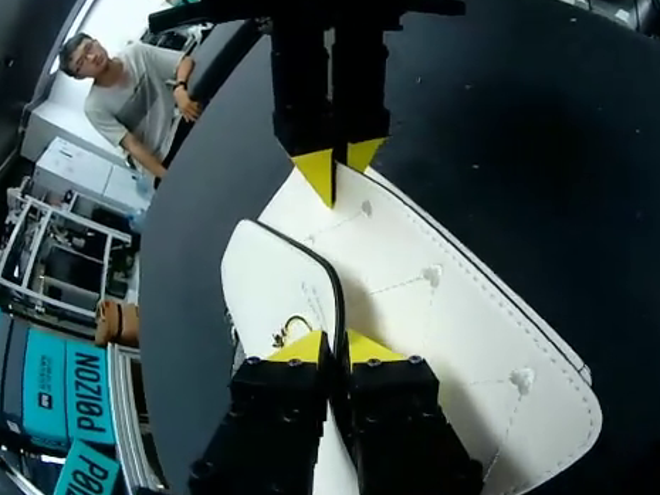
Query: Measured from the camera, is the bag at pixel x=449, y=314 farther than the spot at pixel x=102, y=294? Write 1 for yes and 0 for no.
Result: 0
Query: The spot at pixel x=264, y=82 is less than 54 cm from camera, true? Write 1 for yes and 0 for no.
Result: 1
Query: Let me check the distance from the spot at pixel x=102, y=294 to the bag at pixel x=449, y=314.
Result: 3.375 m
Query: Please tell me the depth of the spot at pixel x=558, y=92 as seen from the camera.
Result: 0.118 m
